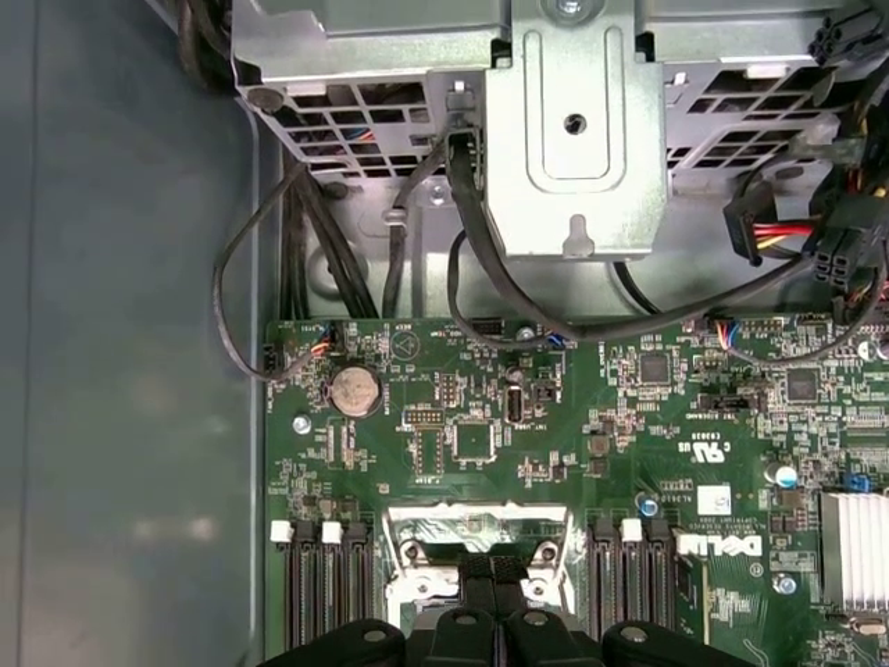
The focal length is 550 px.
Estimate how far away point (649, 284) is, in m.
0.237
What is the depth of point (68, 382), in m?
0.127
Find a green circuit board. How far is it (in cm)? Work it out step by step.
Location: (591, 430)
Edges: (266, 489), (819, 495)
Apparent span = √((819 − 266)² + (495 − 489)²) = 553 px
True span ≈ 22.6 cm
Distance from the camera = focal length × true span ÷ apparent span = 550 × 22.6 ÷ 553 = 22.5 cm
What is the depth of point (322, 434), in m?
0.232
